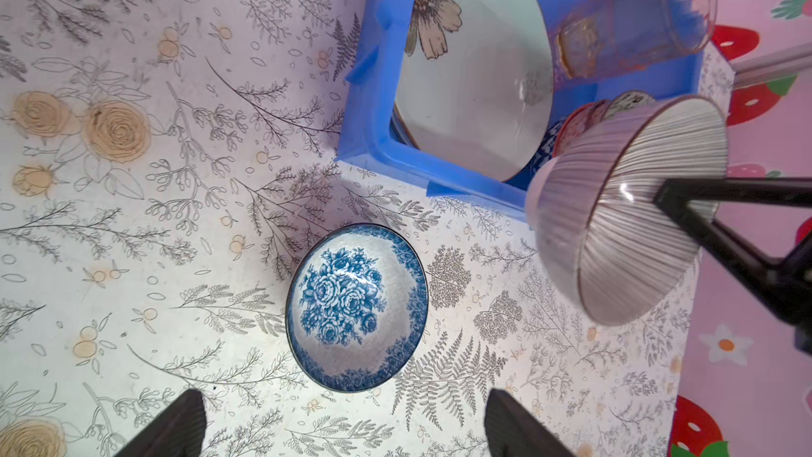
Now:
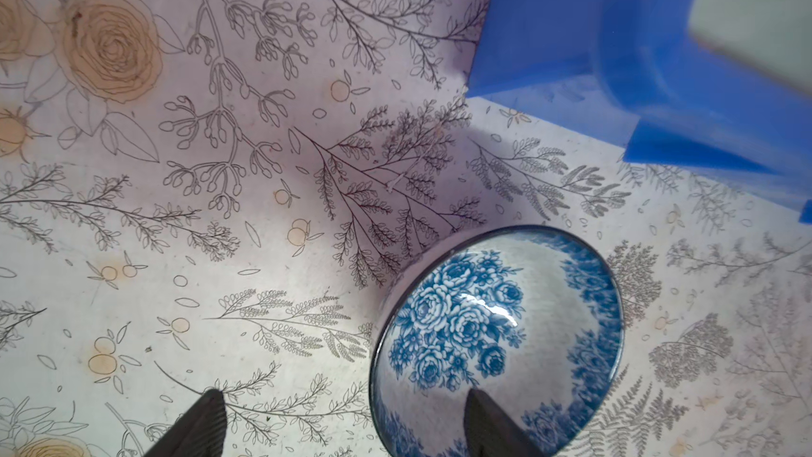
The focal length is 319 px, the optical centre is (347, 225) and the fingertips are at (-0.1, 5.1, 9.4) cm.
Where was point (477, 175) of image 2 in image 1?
[349, 206]
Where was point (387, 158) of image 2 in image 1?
[293, 196]
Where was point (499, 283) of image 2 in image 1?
[367, 270]
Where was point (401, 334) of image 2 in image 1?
[308, 307]
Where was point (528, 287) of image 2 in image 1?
[383, 270]
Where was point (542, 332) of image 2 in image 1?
[394, 297]
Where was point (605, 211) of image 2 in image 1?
[428, 227]
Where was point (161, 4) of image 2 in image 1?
[153, 108]
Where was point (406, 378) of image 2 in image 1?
[313, 337]
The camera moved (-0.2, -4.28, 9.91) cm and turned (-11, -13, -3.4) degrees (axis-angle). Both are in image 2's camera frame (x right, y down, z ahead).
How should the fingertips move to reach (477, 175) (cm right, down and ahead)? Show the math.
Match in image 1: (349, 206)
Lens distortion: small
Corrected for the turn = (349, 206) rotated by (11, 13, 3.4) degrees = (427, 144)
Shift in x = 427 - 477 = -50 px
Pixels from centre = 427 - 347 = 80 px
Depth = (focal length * move right - pixels from centre * move ahead) / shift = (319 * (-0.2) - 80 * 9.91) / (-50) = (-63.8 - 792.8) / (-50) = -856.6 / (-50) = 17.1 cm
Right of the camera ~ 7.0 cm
Down from the camera ~ -2.5 cm
Offset = (right, down, depth) - fingertips = (7.0, -2.5, 17.1) - (-0.1, 5.1, 9.4) = (7.1, -7.6, 7.7) cm
Between the fingers? no
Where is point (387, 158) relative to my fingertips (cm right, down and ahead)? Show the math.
Match in image 1: (293, 196)
Lens distortion: small, but non-square pixels can throw off triangulation
Depth by eye ~ 16.3 cm
Right of the camera ~ 2.1 cm
Down from the camera ~ -3.2 cm
Offset = (right, down, depth) - fingertips = (2.1, -3.2, 16.3) - (-0.1, 5.1, 9.4) = (2.2, -8.3, 6.9) cm
Between the fingers? no
